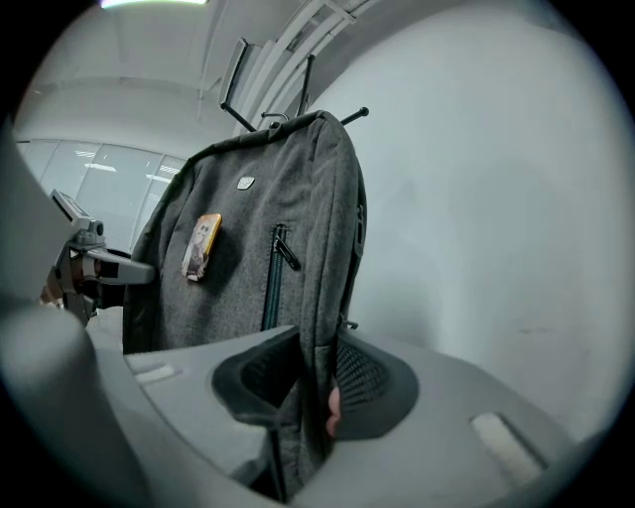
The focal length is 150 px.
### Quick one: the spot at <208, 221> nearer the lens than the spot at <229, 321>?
nope

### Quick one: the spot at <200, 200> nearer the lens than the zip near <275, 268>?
nope

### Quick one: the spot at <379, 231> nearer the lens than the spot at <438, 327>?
nope

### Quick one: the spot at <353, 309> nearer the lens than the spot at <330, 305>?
nope

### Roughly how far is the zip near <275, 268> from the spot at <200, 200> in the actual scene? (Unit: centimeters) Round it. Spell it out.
sixteen centimetres

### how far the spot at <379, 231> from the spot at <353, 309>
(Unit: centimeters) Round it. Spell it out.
twenty-two centimetres

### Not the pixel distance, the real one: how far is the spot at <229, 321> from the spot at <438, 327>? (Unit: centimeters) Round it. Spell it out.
thirty-three centimetres

